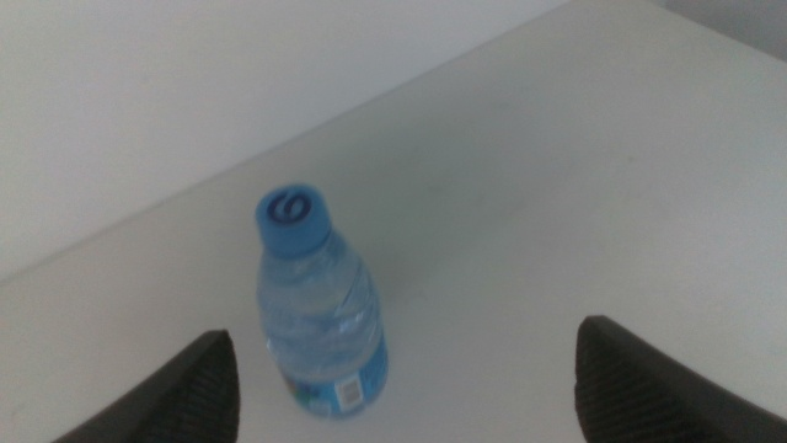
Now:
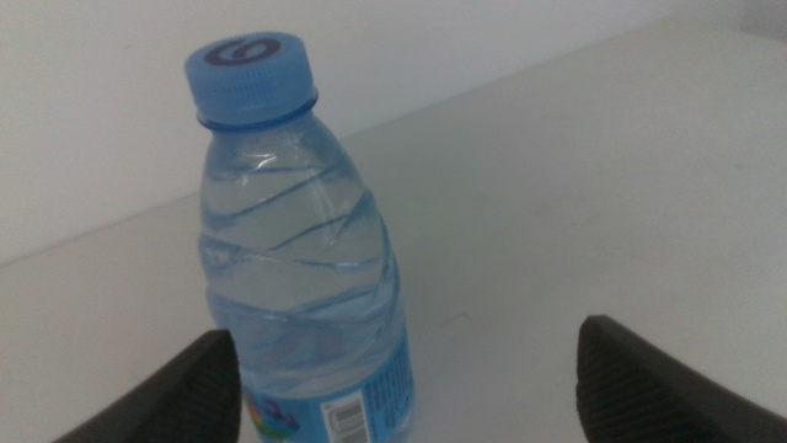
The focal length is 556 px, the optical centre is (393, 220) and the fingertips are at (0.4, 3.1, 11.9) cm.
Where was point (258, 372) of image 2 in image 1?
[299, 371]
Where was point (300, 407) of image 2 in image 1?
[321, 385]
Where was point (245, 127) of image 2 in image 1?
[295, 255]
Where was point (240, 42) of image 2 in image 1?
[285, 196]
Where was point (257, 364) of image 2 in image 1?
[296, 366]
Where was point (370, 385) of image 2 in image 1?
[363, 370]
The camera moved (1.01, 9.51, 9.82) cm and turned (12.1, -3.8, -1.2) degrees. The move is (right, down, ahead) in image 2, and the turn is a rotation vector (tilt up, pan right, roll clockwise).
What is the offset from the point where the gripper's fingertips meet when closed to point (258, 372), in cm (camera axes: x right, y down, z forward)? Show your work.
Match in image 1: (299, 371)
Lens distortion: small
Corrected for the turn = (299, 371) rotated by (-12.1, 3.8, 1.2) degrees = (326, 503)
Parallax in y = 503 - 372 = 131 px
Pixels from centre = 503 - 220 = 283 px
Depth = (focal length × move down - pixels from centre × move ahead) / parallax = (556 × 9.51 - 283 × 9.82) / 131 = (5287.56 - 2779.06) / 131 = 2508.5 / 131 = 19.1 cm
Right of the camera = (x - centre x) × depth / focal length = (258 - 393) × 19.1 / 556 = -4.6 cm
Down from the camera = (y - centre y) × depth / focal length = (372 - 220) × 19.1 / 556 = 5.2 cm
From the fingertips = (right, down, depth) - fingertips = (-4.6, 5.2, 19.1) - (0.4, 3.1, 11.9) = (-5.0, 2.1, 7.2) cm
Would the fingertips close on that exact spot? no
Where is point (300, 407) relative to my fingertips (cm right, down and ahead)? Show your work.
Match in image 1: (321, 385)
Lens distortion: small
Corrected for the turn = (321, 385) rotated by (-12.1, 3.8, 1.2) degrees = (348, 520)
Parallax in y = 520 - 407 = 113 px
Pixels from centre = 520 - 220 = 300 px
Depth = (focal length × move down - pixels from centre × move ahead) / parallax = (556 × 9.51 - 300 × 9.82) / 113 = (5287.56 - 2946) / 113 = 2341.56 / 113 = 20.7 cm
Right of the camera = (x - centre x) × depth / focal length = (300 - 393) × 20.7 / 556 = -3.5 cm
Down from the camera = (y - centre y) × depth / focal length = (407 - 220) × 20.7 / 556 = 7.0 cm
From the fingertips = (right, down, depth) - fingertips = (-3.5, 7.0, 20.7) - (0.4, 3.1, 11.9) = (-3.9, 3.9, 8.8) cm
Would the fingertips close on that exact spot? no
